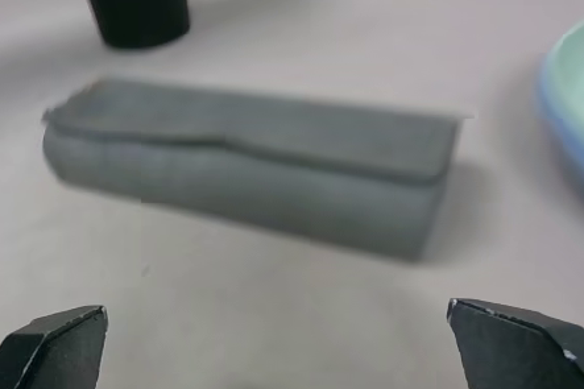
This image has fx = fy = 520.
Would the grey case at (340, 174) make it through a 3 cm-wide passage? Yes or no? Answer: no
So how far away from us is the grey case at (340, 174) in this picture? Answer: about 15.9 cm
